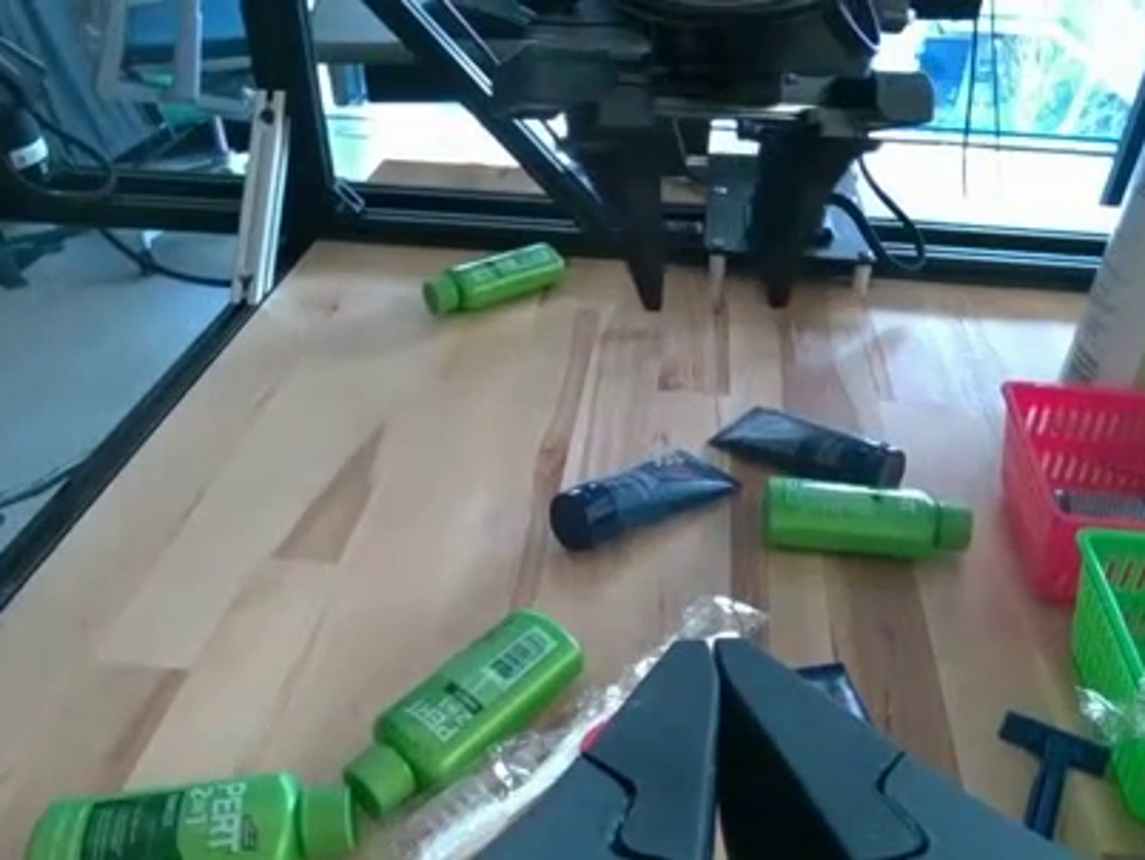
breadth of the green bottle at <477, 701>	0.034 m
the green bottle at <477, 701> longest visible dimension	0.096 m
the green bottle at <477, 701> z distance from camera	0.336 m
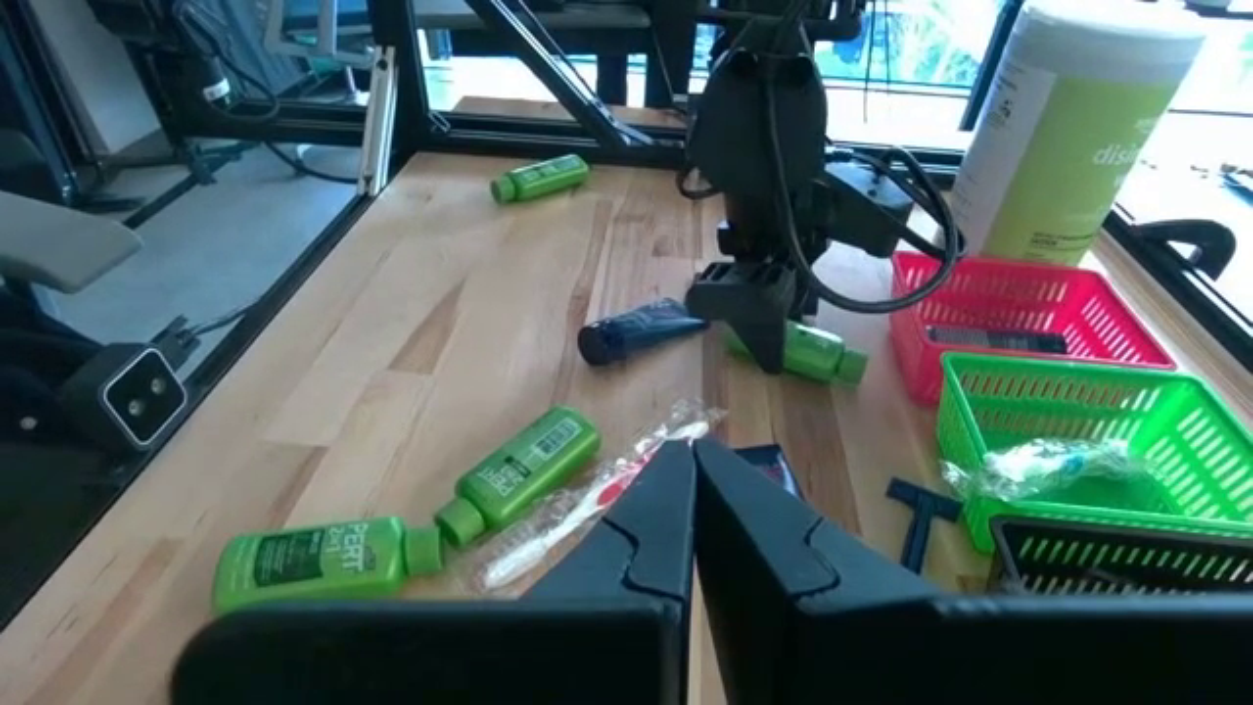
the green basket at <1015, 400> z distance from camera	0.386 m
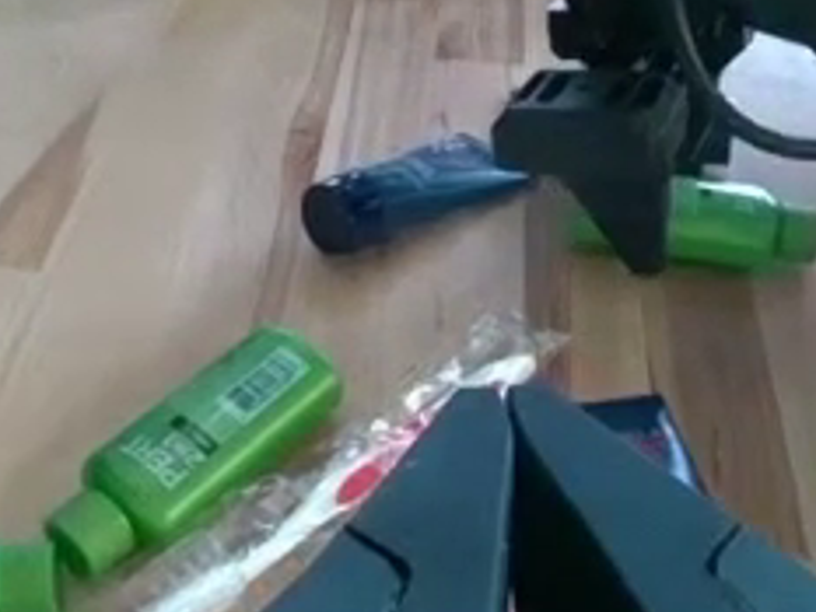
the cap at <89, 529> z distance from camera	0.313 m
